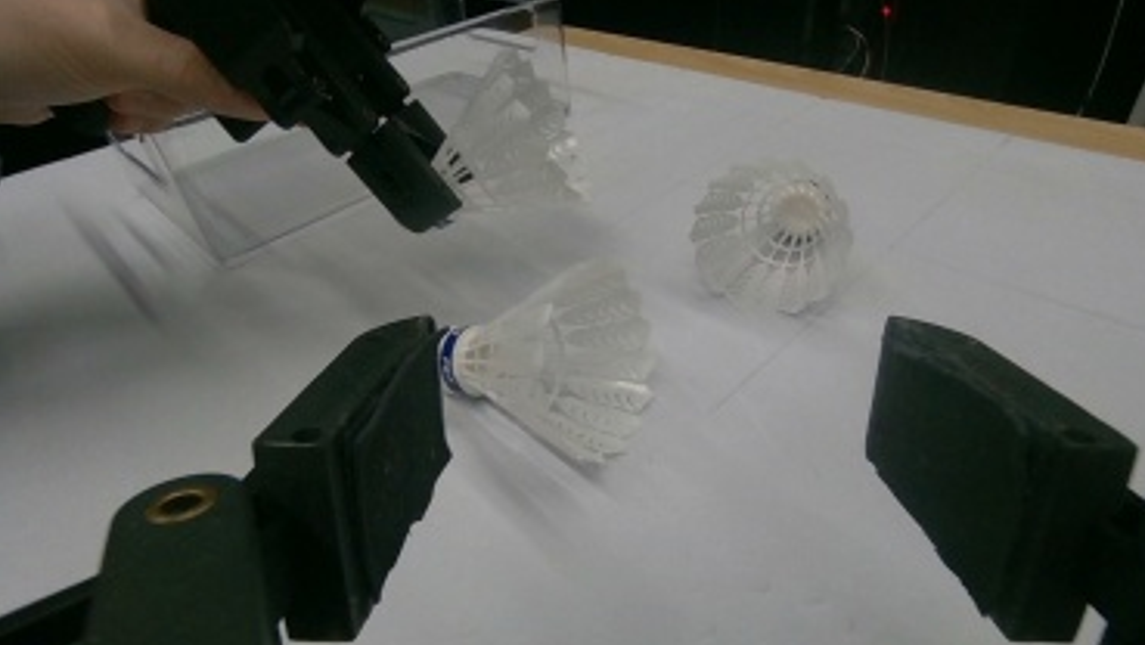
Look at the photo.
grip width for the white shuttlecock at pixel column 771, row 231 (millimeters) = 61
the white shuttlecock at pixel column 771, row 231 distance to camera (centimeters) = 26.4
